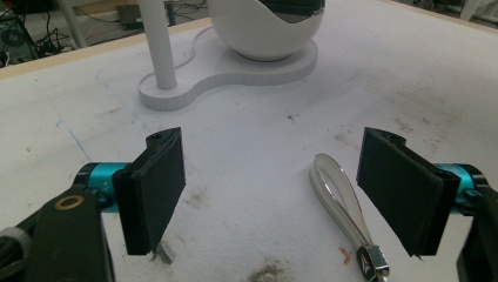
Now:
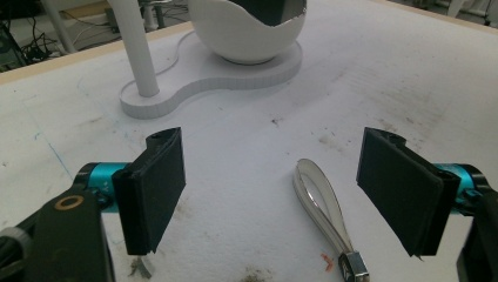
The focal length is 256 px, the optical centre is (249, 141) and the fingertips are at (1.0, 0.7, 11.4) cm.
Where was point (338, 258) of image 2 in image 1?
[356, 252]
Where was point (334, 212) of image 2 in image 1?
[352, 206]
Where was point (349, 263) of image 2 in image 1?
[369, 257]
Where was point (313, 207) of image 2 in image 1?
[331, 201]
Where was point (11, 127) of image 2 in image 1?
[33, 114]
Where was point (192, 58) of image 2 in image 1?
[208, 53]
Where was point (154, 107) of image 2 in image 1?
[172, 99]
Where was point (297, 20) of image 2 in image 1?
[315, 19]
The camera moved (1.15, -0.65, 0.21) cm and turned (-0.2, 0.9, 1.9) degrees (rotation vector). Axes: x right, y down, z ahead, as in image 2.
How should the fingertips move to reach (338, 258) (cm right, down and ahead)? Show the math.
Match in image 1: (356, 252)
Lens distortion: small
Without the rotation = (356, 252) rotated by (0.2, -0.9, -1.9) degrees = (355, 247)
Parallax in x = 355 - 338 = 17 px
Pixels from centre = 355 - 249 = 106 px
Depth = (focal length * move right - pixels from centre * move ahead) / parallax = (256 * 1.15 - 106 * 0.21) / 17 = (294.4 - 22.26) / 17 = 272.14 / 17 = 16.0 cm
Right of the camera = (x - centre x) * depth / focal length = (338 - 249) * 16.0 / 256 = 5.6 cm
Down from the camera = (y - centre y) * depth / focal length = (258 - 141) * 16.0 / 256 = 7.3 cm
Offset = (right, down, depth) - fingertips = (5.6, 7.3, 16.0) - (1.0, 0.7, 11.4) = (4.6, 6.6, 4.6) cm
Is that point where the fingertips would close? no
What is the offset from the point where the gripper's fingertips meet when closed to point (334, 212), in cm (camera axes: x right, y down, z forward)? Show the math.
Match in image 1: (352, 206)
Lens distortion: small
Without the rotation = (352, 206) rotated by (0.2, -0.9, -1.9) degrees = (349, 201)
Parallax in x = 349 - 334 = 15 px
Pixels from centre = 349 - 249 = 100 px
Depth = (focal length * move right - pixels from centre * move ahead) / parallax = (256 * 1.15 - 100 * 0.21) / 15 = (294.4 - 21) / 15 = 273.4 / 15 = 18.2 cm
Right of the camera = (x - centre x) * depth / focal length = (334 - 249) * 18.2 / 256 = 6.0 cm
Down from the camera = (y - centre y) * depth / focal length = (212 - 141) * 18.2 / 256 = 5.0 cm
Offset = (right, down, depth) - fingertips = (6.0, 5.0, 18.2) - (1.0, 0.7, 11.4) = (5.0, 4.3, 6.8) cm
Is that point where the fingertips would close? no
